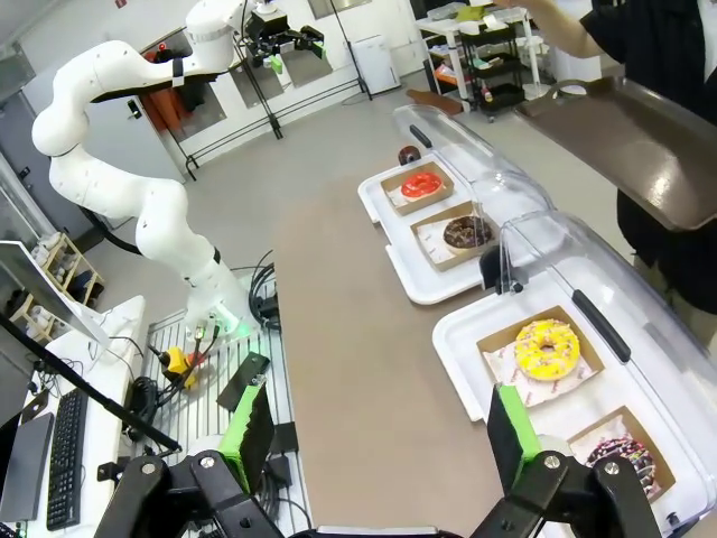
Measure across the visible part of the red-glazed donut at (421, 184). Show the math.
True span ≈ 9.2 cm
Edges: (401, 191), (439, 178)
Span in pixels = √((439 - 401)² + (191 - 178)²) = 40 px
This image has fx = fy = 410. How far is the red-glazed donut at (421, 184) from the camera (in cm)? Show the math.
Depth = focal length × true span / span in pixels = 410 × 9.2 / 40 = 94.3 cm
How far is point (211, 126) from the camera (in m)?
3.92
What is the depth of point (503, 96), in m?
2.80
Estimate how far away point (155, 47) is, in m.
3.15
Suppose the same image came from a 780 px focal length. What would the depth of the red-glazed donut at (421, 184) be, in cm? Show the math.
Depth = focal length × true span / span in pixels = 780 × 9.2 / 40 = 179.4 cm
